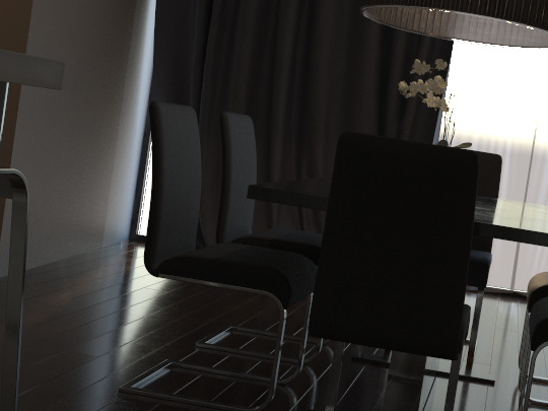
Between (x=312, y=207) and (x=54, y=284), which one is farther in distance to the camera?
(x=54, y=284)

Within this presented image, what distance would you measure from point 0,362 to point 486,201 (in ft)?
6.25

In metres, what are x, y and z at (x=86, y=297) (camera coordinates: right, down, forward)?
(-0.85, 0.43, 4.49)

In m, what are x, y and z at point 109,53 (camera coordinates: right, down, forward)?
(-0.94, -0.90, 5.55)

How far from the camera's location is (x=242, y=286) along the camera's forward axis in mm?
2999

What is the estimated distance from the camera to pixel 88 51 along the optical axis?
527 cm

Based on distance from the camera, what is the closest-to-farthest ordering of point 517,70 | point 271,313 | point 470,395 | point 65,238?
point 470,395, point 271,313, point 65,238, point 517,70

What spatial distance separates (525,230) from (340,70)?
3.57 meters

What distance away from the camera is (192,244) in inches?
134

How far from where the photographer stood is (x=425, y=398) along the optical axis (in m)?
3.27

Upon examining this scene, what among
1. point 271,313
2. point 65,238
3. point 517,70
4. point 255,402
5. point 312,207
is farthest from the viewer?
point 517,70

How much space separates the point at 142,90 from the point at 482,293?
3121 mm

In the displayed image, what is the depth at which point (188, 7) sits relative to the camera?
614 centimetres

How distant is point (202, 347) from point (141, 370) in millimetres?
443

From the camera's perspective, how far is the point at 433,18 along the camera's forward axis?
321 centimetres

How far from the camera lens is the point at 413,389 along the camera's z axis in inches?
118

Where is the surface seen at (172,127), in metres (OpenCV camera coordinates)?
(-0.33, -0.27, 3.15)

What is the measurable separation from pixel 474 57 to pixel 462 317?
3918 mm

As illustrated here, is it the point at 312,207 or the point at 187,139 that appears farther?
the point at 187,139

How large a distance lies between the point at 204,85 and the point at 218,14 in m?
0.47

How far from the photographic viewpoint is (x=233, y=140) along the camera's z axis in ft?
12.4

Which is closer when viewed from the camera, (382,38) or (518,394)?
(518,394)

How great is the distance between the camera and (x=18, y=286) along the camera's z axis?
1.88 meters
